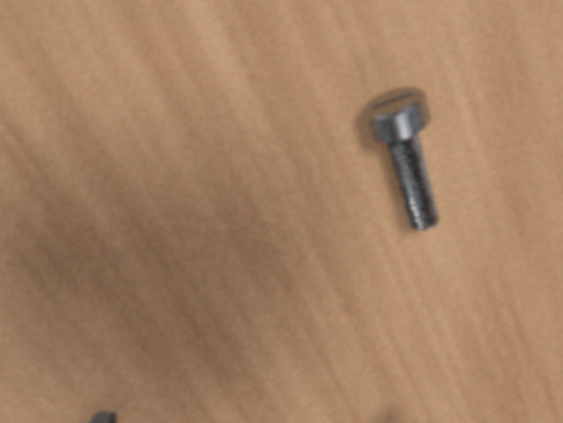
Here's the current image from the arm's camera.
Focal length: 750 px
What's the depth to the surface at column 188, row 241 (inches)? Approximately 6.2 in
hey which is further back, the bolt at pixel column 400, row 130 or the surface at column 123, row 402 The surface at column 123, row 402
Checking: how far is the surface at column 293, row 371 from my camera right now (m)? Approximately 0.175 m
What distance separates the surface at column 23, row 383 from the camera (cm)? Approximately 17.4 cm
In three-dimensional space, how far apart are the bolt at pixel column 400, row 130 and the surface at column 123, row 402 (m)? Approximately 0.095 m
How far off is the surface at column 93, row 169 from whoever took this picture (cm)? Approximately 14.8 cm
